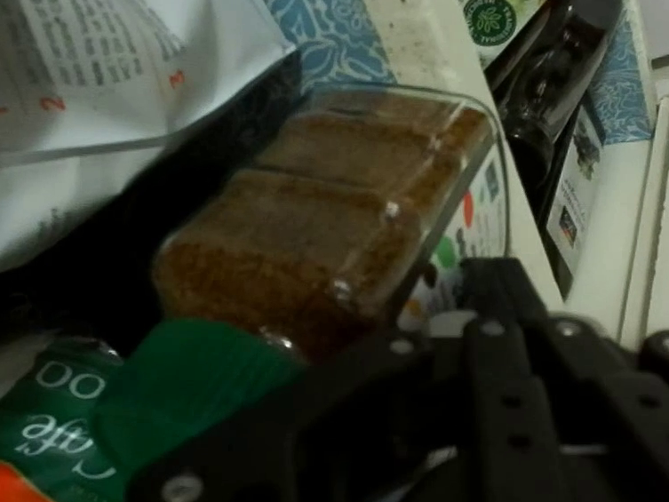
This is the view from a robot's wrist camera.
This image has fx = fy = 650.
So how far away from us is the white bag @ (x=63, y=72) in this picture? Tell me briefly.
Answer: 14.2 cm or so.
closest to cam between the green coffee bag @ (x=70, y=409) and the spot at (x=98, y=80)? Tell me briefly.
Answer: Going with the spot at (x=98, y=80).
Which has the larger depth value, the spot at (x=209, y=491) or the spot at (x=330, y=171)? Tell me briefly.
Answer: The spot at (x=330, y=171) lies farther out.
